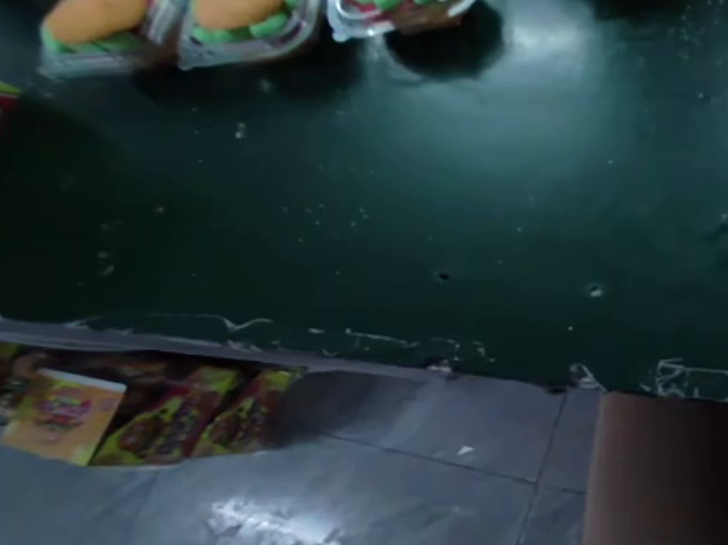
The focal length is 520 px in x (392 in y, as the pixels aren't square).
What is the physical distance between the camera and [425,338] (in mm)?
253

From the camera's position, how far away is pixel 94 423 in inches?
41.70

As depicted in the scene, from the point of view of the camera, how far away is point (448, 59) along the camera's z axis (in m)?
0.346

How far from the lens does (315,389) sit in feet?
4.182

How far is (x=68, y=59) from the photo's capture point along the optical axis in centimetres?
42.8
